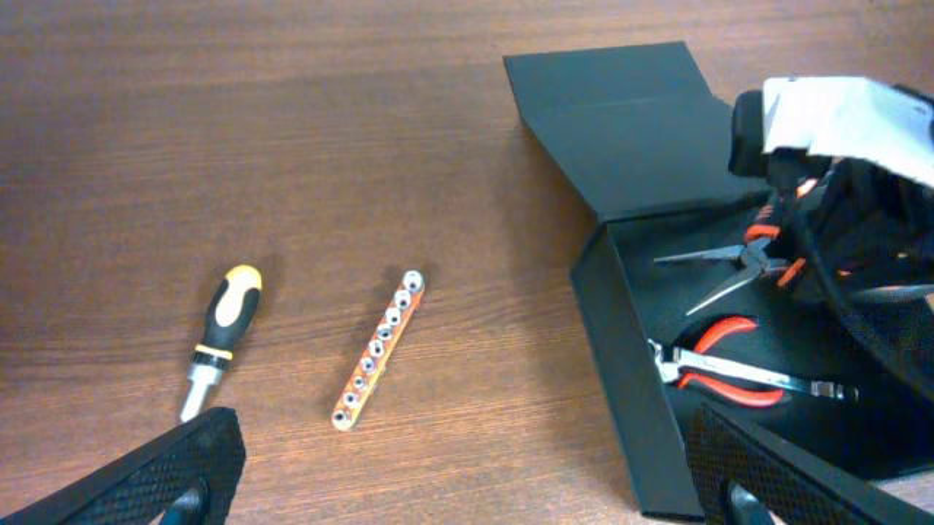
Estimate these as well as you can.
the pliers seen at 676,358 left or right of hand = Right.
sideways alignment to the orange socket rail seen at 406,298 = Left: 4.5 cm.
approach-axis distance from the jaw tips to the orange socket rail = 22.8 cm.
